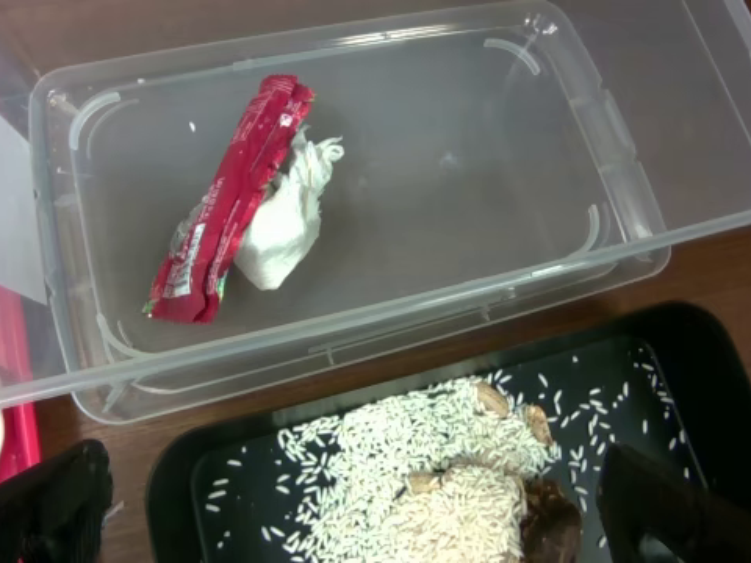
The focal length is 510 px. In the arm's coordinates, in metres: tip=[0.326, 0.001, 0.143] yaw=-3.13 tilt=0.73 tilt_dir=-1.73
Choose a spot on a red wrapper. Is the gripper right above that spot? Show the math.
Red wrapper: pixel (186, 294)
Going straight down, the gripper lands at: (306, 446)
Gap right in the picture ≈ -0.053 m
Gap up in the picture ≈ 0.061 m
Picture right, in the arm's axes = (cos(yaw), sin(yaw)) = (cos(-3.13), sin(-3.13)) = (-1.000, -0.012)
Picture up, in the arm's axes = (-sin(yaw), cos(yaw)) = (0.012, -1.000)
Move = gap right * picture right + gap up * picture up = -0.053 * (-1.000, -0.012) + 0.061 * (0.012, -1.000) = (0.054, -0.060) m
New position = tip + move = (0.326, 0.001) + (0.054, -0.060) = (0.380, -0.059) m
Length of the move = sqrt(0.054^2 + (-0.060)^2) = 0.081 m
Lined up (within 0.02 m)? 0.081 >= 0.02, so no
